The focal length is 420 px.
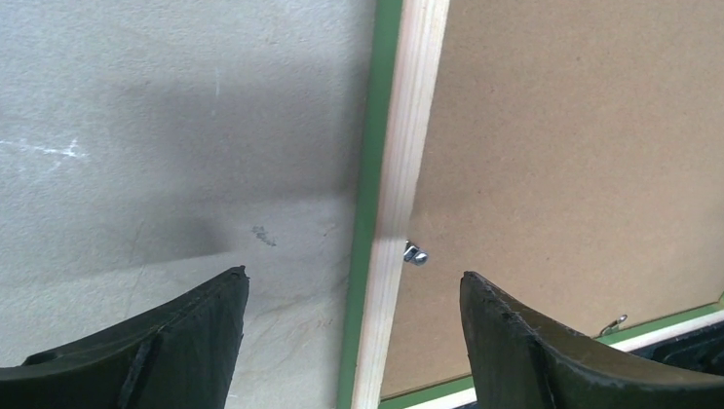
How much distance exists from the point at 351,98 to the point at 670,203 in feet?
0.731

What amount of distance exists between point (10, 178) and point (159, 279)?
2.21 inches

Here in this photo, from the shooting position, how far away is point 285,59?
13.4 centimetres

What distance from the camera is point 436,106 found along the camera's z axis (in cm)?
16.0

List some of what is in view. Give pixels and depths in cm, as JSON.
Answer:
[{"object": "backing", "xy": [591, 148], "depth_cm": 20.3}, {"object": "metal clip", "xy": [415, 255], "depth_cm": 19.0}]

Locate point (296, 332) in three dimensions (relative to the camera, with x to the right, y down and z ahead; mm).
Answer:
(-31, 60, 198)

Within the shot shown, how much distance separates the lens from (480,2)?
0.146 meters

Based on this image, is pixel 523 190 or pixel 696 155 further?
pixel 696 155

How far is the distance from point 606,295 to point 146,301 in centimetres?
27.7

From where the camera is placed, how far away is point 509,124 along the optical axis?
0.177m

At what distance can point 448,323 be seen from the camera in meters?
0.232

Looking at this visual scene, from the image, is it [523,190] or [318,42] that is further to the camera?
[523,190]

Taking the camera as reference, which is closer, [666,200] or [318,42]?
[318,42]

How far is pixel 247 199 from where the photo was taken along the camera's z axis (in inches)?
6.08

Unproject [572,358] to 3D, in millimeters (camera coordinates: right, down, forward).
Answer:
(37, 27, 73)

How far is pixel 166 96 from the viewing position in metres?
0.128

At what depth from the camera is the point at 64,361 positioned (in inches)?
2.78

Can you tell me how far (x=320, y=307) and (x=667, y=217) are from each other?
226 mm
